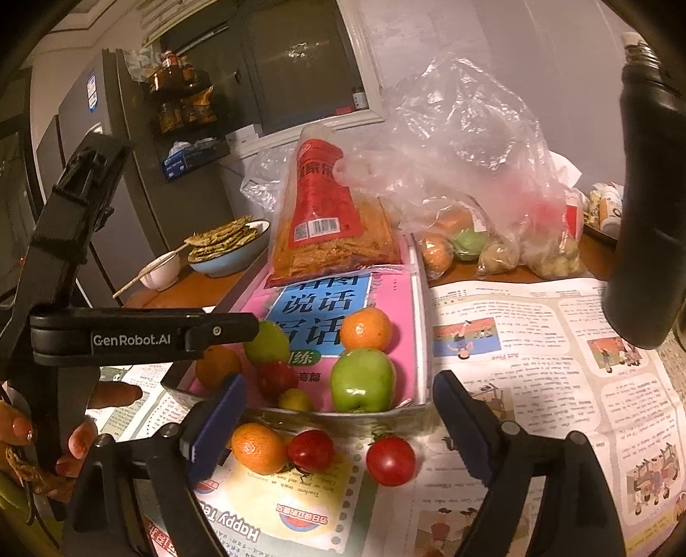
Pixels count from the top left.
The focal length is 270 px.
### How far away does pixel (527, 290) sit from the point where this was shot? Use a full sentence.
From the viewpoint of this photo, pixel (527, 290) is 243mm away.

### Which is closer to the camera if you compare pixel (129, 348) and pixel (316, 260)? Use a full sentence.
Looking at pixel (129, 348) and pixel (316, 260), the camera sits closer to pixel (129, 348).

### How far from the camera would you say pixel (360, 184) is? Use a full sentence.
The range from the camera to pixel (360, 184) is 314mm.

### If you measured from the camera, would pixel (455, 129) or pixel (408, 446) be closer? Use a full sentence.
Comparing how far pixel (455, 129) and pixel (408, 446) are from the camera, the nearer is pixel (408, 446).

### what is distance of pixel (382, 227) to the camera
Use a full sentence.
Pixel (382, 227) has a depth from the camera of 332mm.

### Checking: how far is pixel (527, 290) from pixel (455, 129)? Use a full sentence.
The segment joining pixel (527, 290) and pixel (455, 129) has a length of 194mm.

### What's the spatial distance between pixel (408, 446) and pixel (360, 184)? Use a full sentence.
In the real scene, pixel (408, 446) and pixel (360, 184) are separated by 282mm, point to point.

